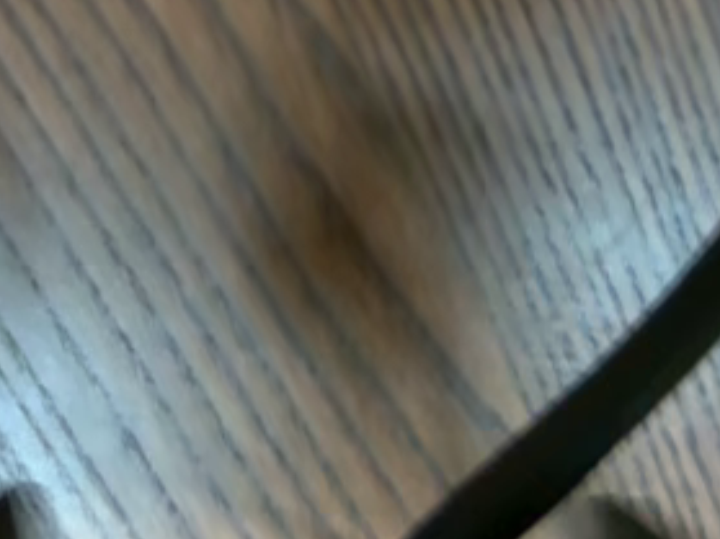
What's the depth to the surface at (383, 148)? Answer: Approx. 13.0 centimeters.
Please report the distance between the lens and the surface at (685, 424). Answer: Approx. 14.2 centimeters.
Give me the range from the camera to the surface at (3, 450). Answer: Approx. 14.2 centimeters.
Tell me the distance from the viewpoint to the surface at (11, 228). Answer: Approx. 13.2 centimeters.
